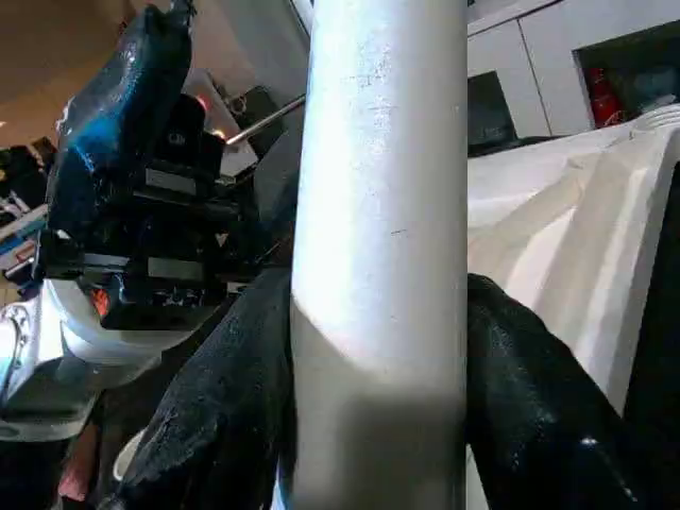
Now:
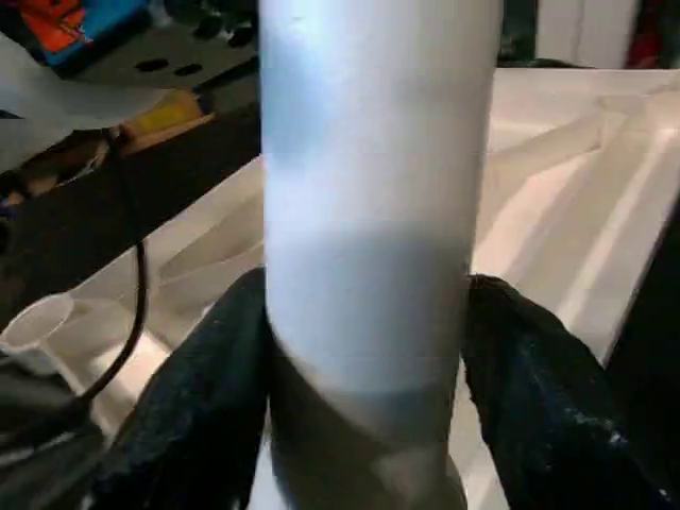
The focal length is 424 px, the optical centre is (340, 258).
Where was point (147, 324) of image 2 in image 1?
hidden
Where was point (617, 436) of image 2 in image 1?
on the gripper
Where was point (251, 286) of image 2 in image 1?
on the gripper
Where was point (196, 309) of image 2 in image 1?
hidden
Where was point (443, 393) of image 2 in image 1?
on the gripper
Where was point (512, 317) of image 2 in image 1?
on the gripper
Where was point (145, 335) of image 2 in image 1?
hidden
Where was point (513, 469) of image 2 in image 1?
on the gripper
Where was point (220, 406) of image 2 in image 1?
on the gripper
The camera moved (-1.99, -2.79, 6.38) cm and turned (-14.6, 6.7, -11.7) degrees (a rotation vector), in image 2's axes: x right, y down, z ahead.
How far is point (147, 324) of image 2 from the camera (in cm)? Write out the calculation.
Same point in image 1: hidden, so can't triangulate
Depth ≈ 32.5 cm
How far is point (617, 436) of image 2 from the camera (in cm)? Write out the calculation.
Same point in image 1: it moves with the camera, so can't triangulate
Depth ≈ 5.7 cm
